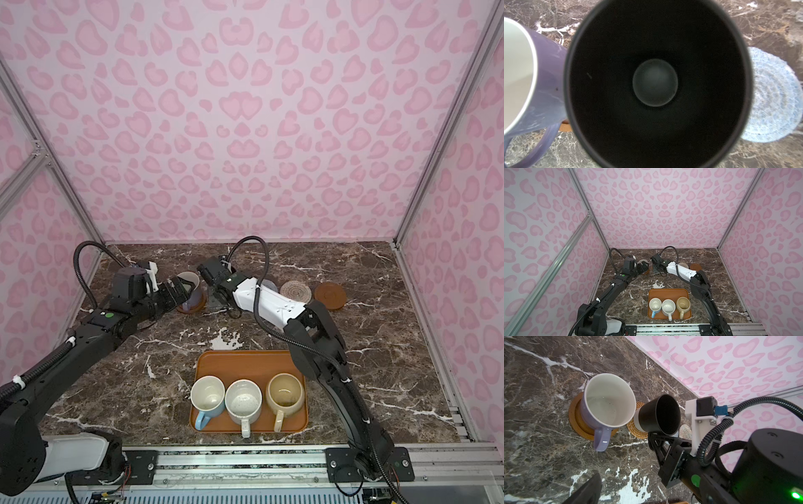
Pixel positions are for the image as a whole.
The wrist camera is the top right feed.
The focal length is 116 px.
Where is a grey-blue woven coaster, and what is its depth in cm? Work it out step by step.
Position in the image: (774, 97)
Edges: (771, 141), (778, 57)
Size in the image = sqrt((778 - 771)**2 + (141 - 57)**2) = 84 px
True size ~ 9.6 cm
Distance from the camera = focal length * true size / size in the image = 116 * 9.6 / 84 = 13.3 cm
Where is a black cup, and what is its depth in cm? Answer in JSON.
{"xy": [656, 79], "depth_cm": 14.3}
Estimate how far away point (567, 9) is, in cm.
19.6
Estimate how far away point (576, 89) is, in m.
0.063
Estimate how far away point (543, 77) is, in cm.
8.2
